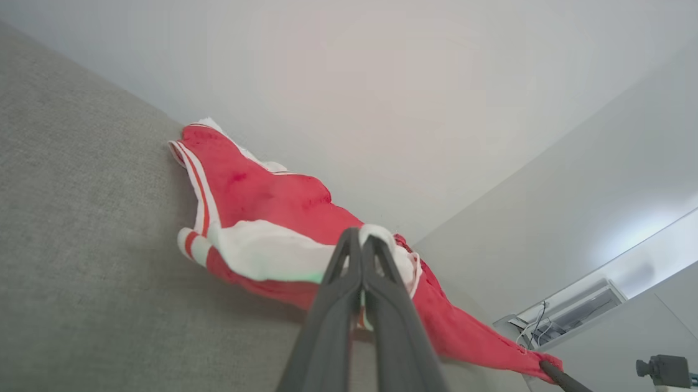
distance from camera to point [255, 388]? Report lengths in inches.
7.2 in

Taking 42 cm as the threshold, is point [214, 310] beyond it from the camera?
no

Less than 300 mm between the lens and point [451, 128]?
no

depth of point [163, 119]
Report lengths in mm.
314 mm

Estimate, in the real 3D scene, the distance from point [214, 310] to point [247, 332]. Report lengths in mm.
26 mm

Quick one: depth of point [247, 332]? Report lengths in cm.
20.6 cm

